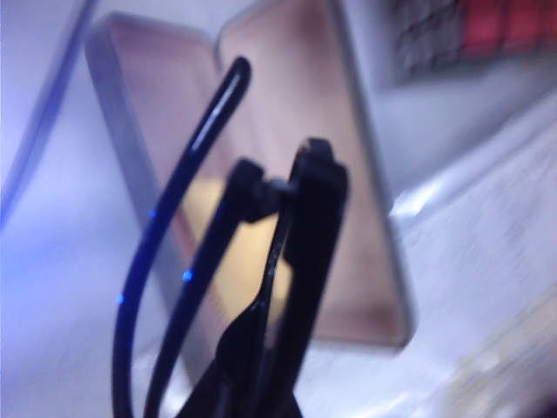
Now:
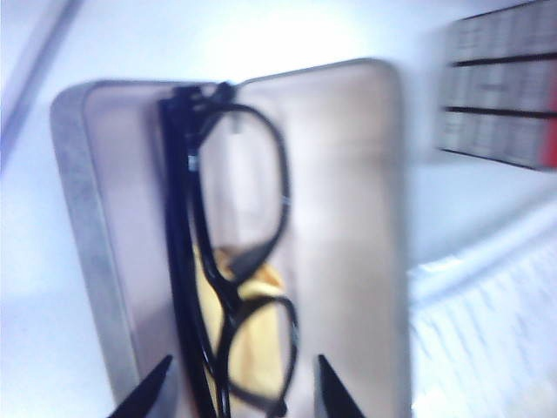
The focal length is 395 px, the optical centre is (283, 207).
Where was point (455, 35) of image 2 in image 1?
out of view
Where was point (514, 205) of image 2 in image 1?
[482, 117]
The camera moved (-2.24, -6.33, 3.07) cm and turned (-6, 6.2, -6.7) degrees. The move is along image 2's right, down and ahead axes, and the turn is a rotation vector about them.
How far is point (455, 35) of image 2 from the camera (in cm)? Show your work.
Same point in image 1: out of view, so can't triangulate
Estimated depth ≈ 17.1 cm
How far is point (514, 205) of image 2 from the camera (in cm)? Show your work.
Same point in image 1: (482, 117)
Lens distortion: small
Without the rotation = (482, 117) rotated by (6, -6.2, 6.7) degrees = (447, 99)
Parallax in y = 99 - 205 = -106 px
Pixels from centre = 99 - 207 = -108 px
Depth = (focal length * move down - pixels from centre * move ahead) / parallax = (395 * (-6.33) - (-108) * 3.07) / (-106) = (-2500.35 - (-331.56)) / (-106) = -2168.79 / (-106) = 20.5 cm
